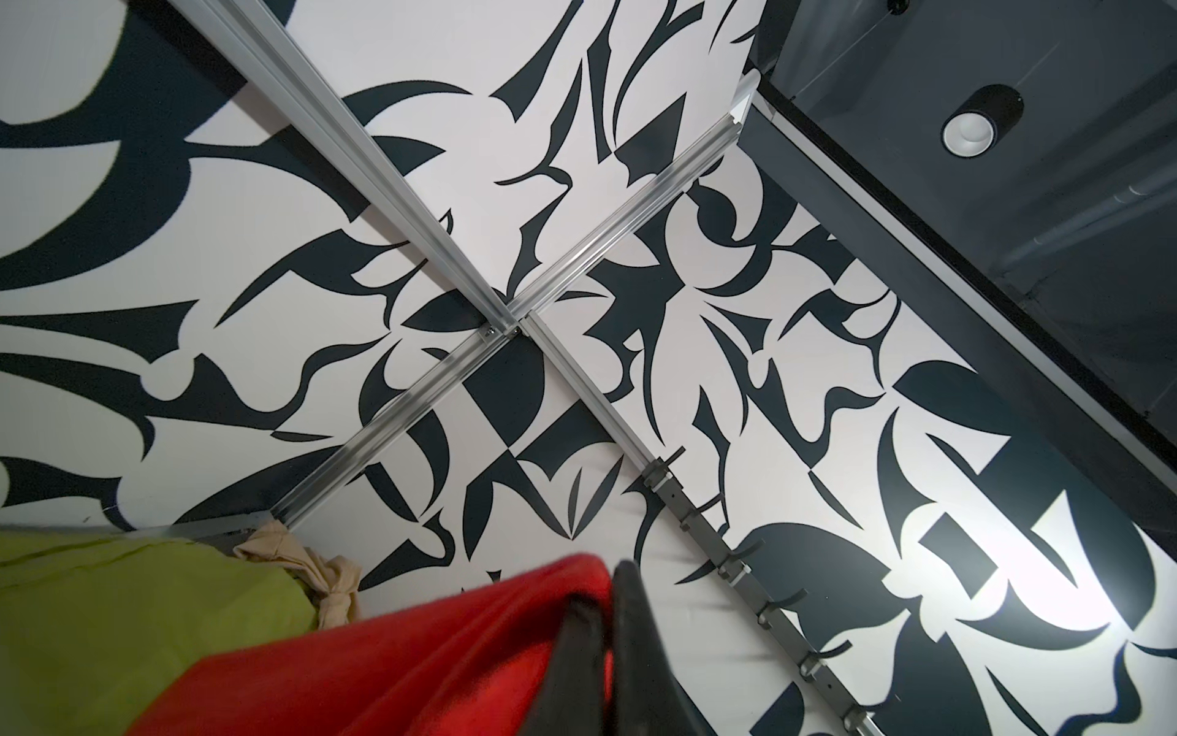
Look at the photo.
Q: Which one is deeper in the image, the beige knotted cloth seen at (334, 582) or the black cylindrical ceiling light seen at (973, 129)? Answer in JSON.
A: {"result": "black cylindrical ceiling light"}
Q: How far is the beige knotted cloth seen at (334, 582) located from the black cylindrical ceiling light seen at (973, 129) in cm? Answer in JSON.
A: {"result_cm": 209.4}
